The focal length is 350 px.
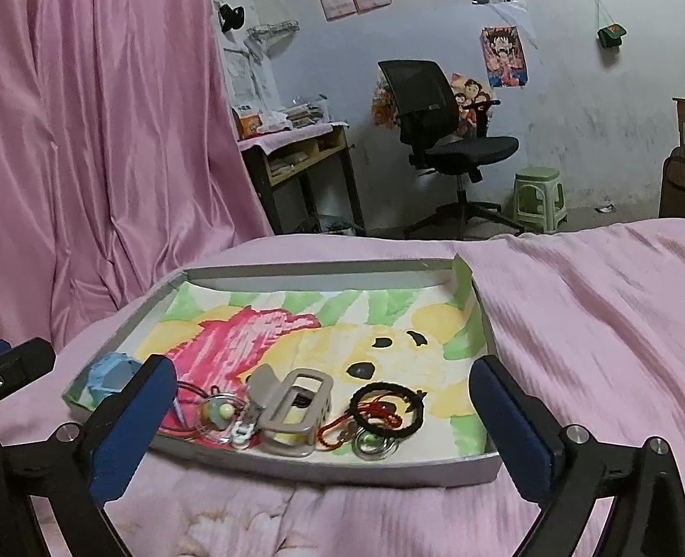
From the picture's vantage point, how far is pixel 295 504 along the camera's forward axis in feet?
0.577

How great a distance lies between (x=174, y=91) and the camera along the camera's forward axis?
0.935 m

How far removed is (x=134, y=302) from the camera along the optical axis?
0.472 meters

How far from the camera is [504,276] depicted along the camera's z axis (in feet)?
1.254

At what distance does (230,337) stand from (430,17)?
2050 mm

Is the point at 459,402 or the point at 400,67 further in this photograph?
the point at 400,67

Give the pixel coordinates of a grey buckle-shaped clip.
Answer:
(295, 410)

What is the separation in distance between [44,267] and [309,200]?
1.833m

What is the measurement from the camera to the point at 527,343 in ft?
0.867

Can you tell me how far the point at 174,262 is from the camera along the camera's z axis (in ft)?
2.600

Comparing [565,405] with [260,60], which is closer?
[565,405]

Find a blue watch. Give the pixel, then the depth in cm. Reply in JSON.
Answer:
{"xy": [110, 375], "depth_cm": 24.5}

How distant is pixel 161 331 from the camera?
35.7 cm

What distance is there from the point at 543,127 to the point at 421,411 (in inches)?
80.90

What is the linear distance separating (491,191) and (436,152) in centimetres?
62.7

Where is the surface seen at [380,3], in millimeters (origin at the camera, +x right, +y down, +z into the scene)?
(251, -1589, 1559)

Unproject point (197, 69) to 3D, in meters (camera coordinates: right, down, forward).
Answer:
(-0.474, -0.690, 0.933)

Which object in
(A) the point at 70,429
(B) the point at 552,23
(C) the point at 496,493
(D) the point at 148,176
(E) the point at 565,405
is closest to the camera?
(A) the point at 70,429

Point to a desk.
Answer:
(300, 159)

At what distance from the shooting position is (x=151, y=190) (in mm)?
868

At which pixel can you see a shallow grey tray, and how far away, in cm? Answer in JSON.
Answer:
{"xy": [329, 472], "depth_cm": 17.8}
